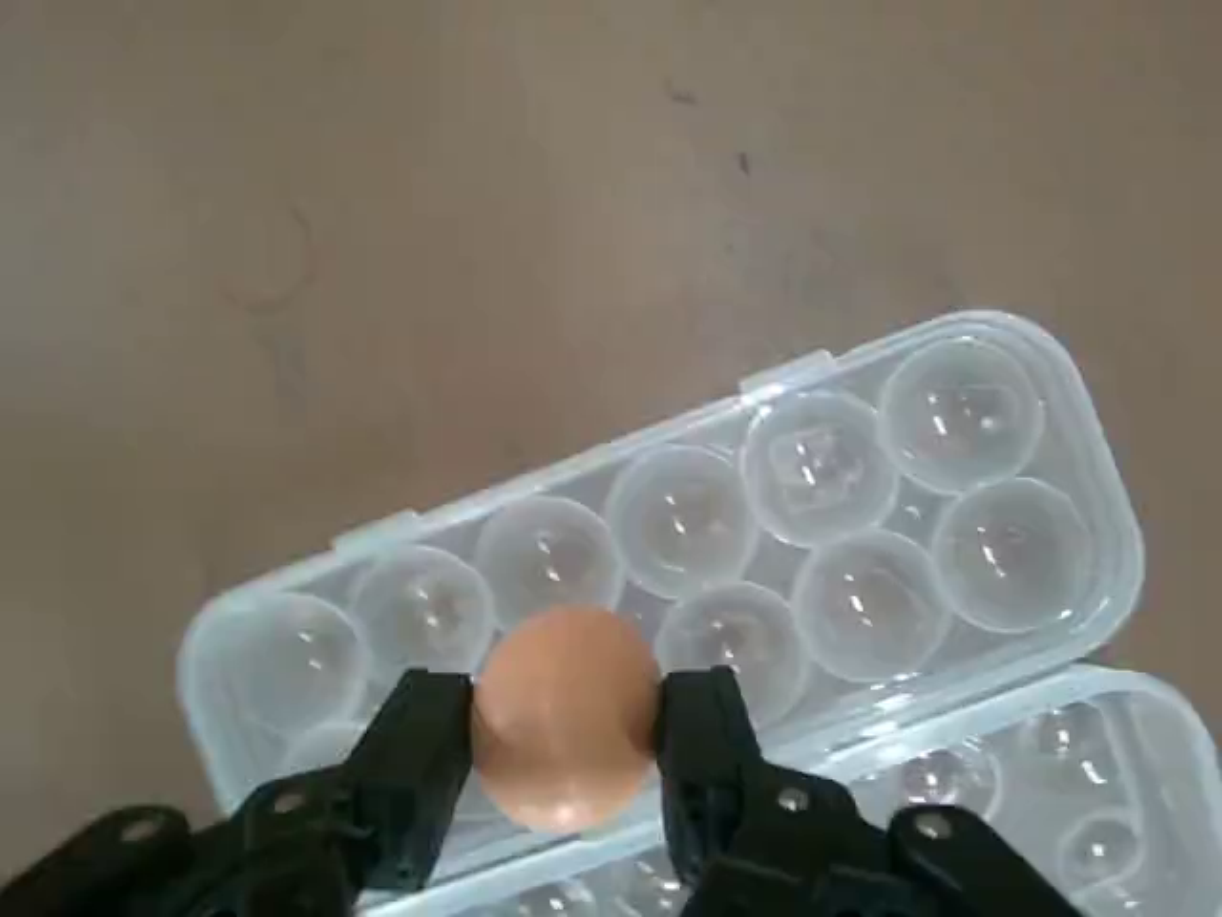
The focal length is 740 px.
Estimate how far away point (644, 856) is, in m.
0.249
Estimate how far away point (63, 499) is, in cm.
29.2
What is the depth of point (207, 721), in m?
0.246
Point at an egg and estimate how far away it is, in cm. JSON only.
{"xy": [566, 688], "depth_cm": 13.1}
